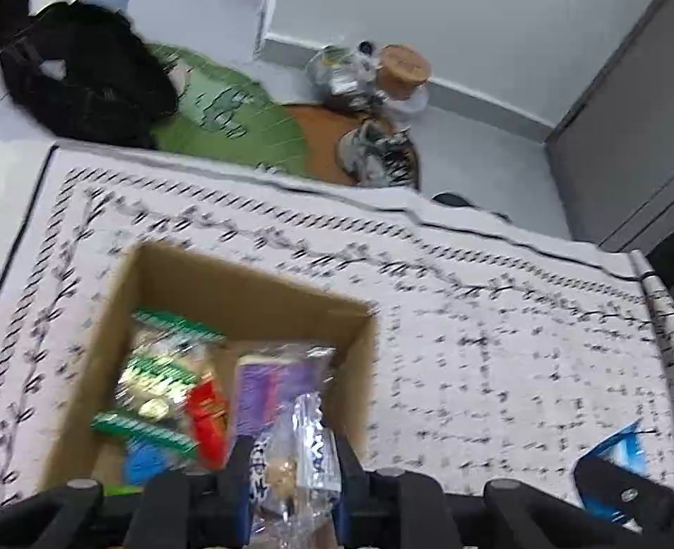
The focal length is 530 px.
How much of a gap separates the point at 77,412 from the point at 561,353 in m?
0.397

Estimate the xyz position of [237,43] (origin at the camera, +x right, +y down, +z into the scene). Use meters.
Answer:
(-0.258, -0.635, 1.321)

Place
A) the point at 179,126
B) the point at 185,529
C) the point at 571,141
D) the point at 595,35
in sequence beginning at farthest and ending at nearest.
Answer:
the point at 571,141
the point at 595,35
the point at 179,126
the point at 185,529

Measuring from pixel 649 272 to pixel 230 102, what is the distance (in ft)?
3.147

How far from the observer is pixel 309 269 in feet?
1.410

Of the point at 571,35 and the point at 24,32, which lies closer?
the point at 24,32

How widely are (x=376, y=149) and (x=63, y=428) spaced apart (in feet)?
3.082

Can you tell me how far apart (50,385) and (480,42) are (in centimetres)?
133.0

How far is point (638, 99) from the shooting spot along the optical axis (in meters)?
1.157

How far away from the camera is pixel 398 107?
1.256 m

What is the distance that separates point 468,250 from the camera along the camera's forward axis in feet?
1.596

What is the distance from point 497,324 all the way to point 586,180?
3.556 feet

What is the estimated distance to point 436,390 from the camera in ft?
1.318

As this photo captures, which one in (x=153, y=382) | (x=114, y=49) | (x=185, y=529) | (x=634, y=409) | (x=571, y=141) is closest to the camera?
(x=185, y=529)

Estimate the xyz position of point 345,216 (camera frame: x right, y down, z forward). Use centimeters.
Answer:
(0.8, -5.1, 46.0)

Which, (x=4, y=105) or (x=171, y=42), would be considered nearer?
(x=4, y=105)

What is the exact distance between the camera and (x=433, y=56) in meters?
1.329

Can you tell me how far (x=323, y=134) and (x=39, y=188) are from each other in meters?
0.871

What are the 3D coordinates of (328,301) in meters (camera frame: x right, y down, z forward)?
(-0.005, 0.016, 0.310)

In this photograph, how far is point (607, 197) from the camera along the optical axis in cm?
124.6

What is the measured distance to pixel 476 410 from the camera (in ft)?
1.316

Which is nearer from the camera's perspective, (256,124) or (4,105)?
(4,105)

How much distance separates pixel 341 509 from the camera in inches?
3.96
